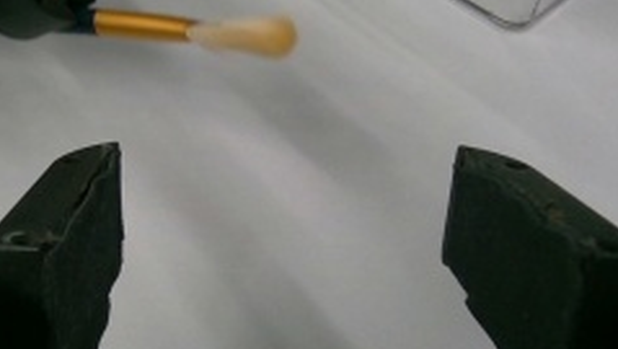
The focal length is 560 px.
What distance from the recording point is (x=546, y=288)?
77 mm

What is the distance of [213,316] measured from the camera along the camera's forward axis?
145 millimetres

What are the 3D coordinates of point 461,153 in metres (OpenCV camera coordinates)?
(0.025, -0.004, 0.098)

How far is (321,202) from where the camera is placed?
16.5 cm

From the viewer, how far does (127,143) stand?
174 mm

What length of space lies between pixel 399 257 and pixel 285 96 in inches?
2.52

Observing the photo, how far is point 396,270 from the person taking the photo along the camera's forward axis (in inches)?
6.08

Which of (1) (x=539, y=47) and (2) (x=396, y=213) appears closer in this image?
(2) (x=396, y=213)

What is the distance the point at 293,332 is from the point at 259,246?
0.082 feet

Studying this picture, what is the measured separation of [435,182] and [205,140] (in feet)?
0.230

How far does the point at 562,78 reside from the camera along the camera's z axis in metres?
0.193

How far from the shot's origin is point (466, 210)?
96mm

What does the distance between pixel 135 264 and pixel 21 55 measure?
0.101m

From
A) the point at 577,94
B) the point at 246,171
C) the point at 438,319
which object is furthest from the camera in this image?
the point at 577,94

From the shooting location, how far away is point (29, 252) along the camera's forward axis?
0.199 feet

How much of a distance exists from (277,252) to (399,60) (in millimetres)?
82

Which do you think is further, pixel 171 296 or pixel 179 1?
pixel 179 1

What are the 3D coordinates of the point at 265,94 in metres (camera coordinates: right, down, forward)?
(-0.015, -0.027, 0.186)

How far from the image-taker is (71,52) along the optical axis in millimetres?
196

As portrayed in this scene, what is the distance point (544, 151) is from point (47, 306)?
15.3cm

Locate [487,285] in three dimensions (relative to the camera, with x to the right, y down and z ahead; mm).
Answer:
(27, 17, 91)

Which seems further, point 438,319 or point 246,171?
point 246,171

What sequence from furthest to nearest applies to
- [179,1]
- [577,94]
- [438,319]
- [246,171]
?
[179,1] → [577,94] → [246,171] → [438,319]
